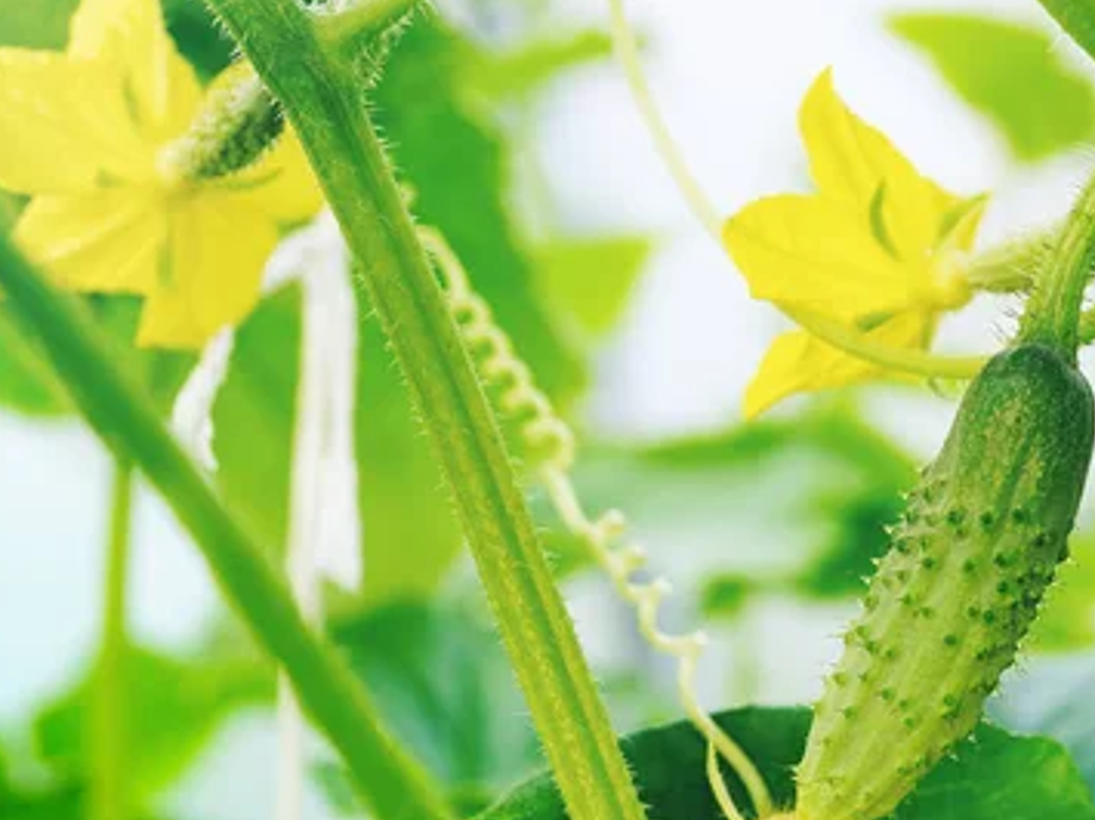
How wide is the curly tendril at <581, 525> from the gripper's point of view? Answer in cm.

0.7 cm

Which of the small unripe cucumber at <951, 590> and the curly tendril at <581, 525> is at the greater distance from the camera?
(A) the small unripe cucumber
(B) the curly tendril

B

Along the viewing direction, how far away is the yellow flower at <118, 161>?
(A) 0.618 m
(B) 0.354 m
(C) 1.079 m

B

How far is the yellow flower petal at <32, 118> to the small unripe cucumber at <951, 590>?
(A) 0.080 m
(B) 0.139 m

B

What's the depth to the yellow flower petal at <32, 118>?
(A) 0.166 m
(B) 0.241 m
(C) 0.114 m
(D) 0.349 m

D

